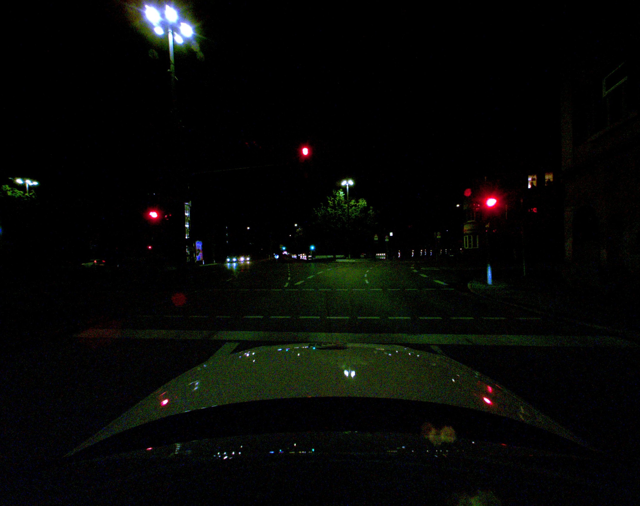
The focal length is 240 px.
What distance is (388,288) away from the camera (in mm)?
9748

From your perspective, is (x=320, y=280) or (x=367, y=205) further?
(x=367, y=205)

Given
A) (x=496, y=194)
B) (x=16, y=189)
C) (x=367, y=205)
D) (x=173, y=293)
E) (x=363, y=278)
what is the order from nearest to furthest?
(x=173, y=293)
(x=363, y=278)
(x=496, y=194)
(x=16, y=189)
(x=367, y=205)

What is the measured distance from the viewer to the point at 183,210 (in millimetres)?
66938

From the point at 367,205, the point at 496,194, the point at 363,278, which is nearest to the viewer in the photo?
the point at 363,278

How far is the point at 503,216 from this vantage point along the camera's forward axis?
9.13 meters

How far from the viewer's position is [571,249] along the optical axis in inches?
327

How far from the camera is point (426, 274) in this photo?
14539 mm

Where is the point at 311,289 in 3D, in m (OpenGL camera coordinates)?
(-0.51, -1.55, -9.79)

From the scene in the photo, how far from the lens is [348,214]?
38.1 meters

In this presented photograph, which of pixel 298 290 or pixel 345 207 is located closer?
pixel 298 290

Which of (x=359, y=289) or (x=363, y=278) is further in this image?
(x=363, y=278)

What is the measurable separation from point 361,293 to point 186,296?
6574 mm

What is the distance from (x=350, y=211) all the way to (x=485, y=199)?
20.7 metres

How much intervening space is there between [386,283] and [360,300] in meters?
4.17

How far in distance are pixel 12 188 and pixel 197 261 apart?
2169cm

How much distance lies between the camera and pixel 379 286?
10453 millimetres

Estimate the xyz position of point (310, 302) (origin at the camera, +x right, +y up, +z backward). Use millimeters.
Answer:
(-441, -1576, -7584)

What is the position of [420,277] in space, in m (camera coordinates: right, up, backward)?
(5.29, -1.41, -13.24)

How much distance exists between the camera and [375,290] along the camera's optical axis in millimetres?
9504

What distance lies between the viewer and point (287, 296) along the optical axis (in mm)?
8552

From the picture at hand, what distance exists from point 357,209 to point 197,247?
2844cm

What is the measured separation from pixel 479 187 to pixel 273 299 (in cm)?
912
